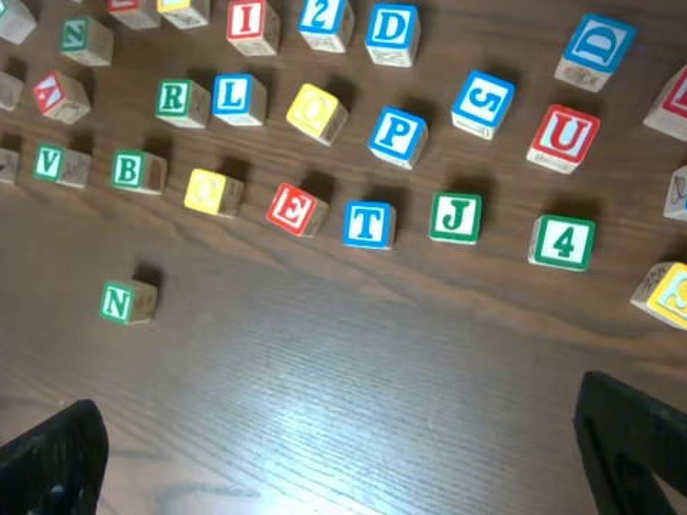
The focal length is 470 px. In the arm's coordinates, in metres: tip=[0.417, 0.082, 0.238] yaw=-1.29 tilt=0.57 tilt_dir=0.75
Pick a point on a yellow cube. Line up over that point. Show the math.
Yellow cube: pixel (212, 190)
Going straight down, the gripper lands at: (422, 331)
Gap right in the image ≈ -0.151 m
Gap up in the image ≈ 0.102 m
Image right, in the arm's axes = (cos(yaw), sin(yaw)) = (cos(-1.29), sin(-1.29)) = (0.277, -0.961)
Image up, in the arm's axes = (-sin(yaw), cos(yaw)) = (0.961, 0.277)
Move = gap right × image right + gap up × image up = -0.151 × (0.277, -0.961) + 0.102 × (0.961, 0.277) = (0.056, 0.173) m
New position = tip + move = (0.417, 0.082) + (0.056, 0.173) = (0.473, 0.255) m
Distance to move = √(0.056² + 0.173²) = 0.182 m
Lined up already (within 0.02 m)? 0.182 ≥ 0.02, so no
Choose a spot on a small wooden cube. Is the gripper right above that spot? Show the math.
Small wooden cube: pixel (680, 295)
Going straight down, the gripper lands at: (422, 331)
Gap right in the image ≈ 0.145 m
Gap up in the image ≈ 0.027 m
Image right, in the arm's axes = (cos(yaw), sin(yaw)) = (cos(-1.29), sin(-1.29)) = (0.277, -0.961)
Image up, in the arm's axes = (-sin(yaw), cos(yaw)) = (0.961, 0.277)
Move = gap right × image right + gap up × image up = 0.145 × (0.277, -0.961) + 0.027 × (0.961, 0.277) = (0.066, -0.132) m
New position = tip + move = (0.417, 0.082) + (0.066, -0.132) = (0.483, -0.050) m
Distance to move = √(0.066² + (-0.132)²) = 0.148 m
Lined up (within 0.02 m)? 0.148 ≥ 0.02, so no
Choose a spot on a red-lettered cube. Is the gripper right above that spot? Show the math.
Red-lettered cube: pixel (298, 209)
Going straight down, the gripper lands at: (422, 331)
Gap right in the image ≈ -0.083 m
Gap up in the image ≈ 0.085 m
Image right, in the arm's axes = (cos(yaw), sin(yaw)) = (cos(-1.29), sin(-1.29)) = (0.277, -0.961)
Image up, in the arm's axes = (-sin(yaw), cos(yaw)) = (0.961, 0.277)
Move = gap right × image right + gap up × image up = -0.083 × (0.277, -0.961) + 0.085 × (0.961, 0.277) = (0.059, 0.103) m
New position = tip + move = (0.417, 0.082) + (0.059, 0.103) = (0.476, 0.185) m
Distance to move = √(0.059² + 0.103²) = 0.119 m
Lined up (within 0.02 m)? 0.119 ≥ 0.02, so no
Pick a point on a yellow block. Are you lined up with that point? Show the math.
Yellow block: pixel (315, 105)
Going straight down, the gripper lands at: (422, 331)
Gap right in the image ≈ -0.069 m
Gap up in the image ≈ 0.157 m
Image right, in the arm's axes = (cos(yaw), sin(yaw)) = (cos(-1.29), sin(-1.29)) = (0.277, -0.961)
Image up, in the arm's axes = (-sin(yaw), cos(yaw)) = (0.961, 0.277)
Move = gap right × image right + gap up × image up = -0.069 × (0.277, -0.961) + 0.157 × (0.961, 0.277) = (0.132, 0.110) m
New position = tip + move = (0.417, 0.082) + (0.132, 0.110) = (0.549, 0.192) m
Distance to move = √(0.132² + 0.110²) = 0.172 m
Lined up (within 0.02 m)? 0.172 ≥ 0.02, so no
